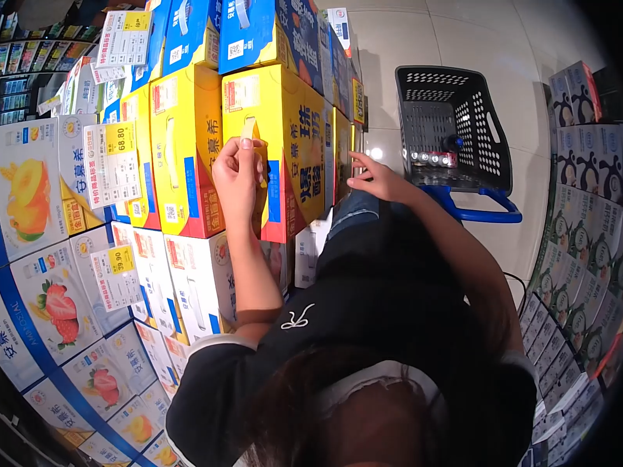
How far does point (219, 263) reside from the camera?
364 millimetres

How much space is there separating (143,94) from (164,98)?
61 millimetres

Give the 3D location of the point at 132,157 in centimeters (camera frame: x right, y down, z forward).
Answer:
(-30.9, -13.6, 31.9)

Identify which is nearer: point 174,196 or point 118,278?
point 174,196

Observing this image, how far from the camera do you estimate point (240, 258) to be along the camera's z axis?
0.334m

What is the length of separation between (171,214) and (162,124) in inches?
5.81

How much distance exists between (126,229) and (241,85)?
0.374 metres

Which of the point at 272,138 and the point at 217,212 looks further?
the point at 217,212

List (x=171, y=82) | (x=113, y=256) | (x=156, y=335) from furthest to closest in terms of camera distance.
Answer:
(x=156, y=335), (x=113, y=256), (x=171, y=82)

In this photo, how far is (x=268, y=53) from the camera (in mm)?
265

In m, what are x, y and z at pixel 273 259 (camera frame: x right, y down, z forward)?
(-0.092, 0.063, 0.577)

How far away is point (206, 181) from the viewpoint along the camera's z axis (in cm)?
31.4

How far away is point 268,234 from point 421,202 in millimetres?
247

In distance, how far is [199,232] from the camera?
12.88 inches

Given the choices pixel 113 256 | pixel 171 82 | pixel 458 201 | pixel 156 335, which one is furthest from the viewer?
pixel 458 201

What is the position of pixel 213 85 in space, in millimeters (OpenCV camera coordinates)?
(-144, -231, 297)

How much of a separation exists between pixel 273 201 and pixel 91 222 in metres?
0.424

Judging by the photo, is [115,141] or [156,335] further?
[156,335]

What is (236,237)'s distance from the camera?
320mm

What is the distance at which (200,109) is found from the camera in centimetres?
27.8

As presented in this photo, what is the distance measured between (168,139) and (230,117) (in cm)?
10.2

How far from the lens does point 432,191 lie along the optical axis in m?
0.609

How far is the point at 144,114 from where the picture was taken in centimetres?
29.4
